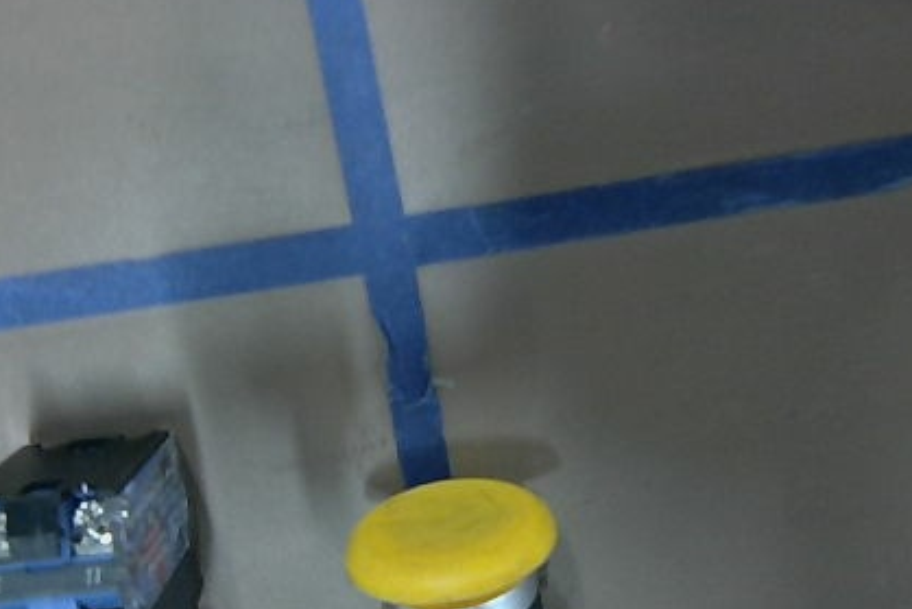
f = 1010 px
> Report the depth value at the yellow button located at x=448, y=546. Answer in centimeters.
17.6
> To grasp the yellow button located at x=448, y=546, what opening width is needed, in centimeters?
3.7
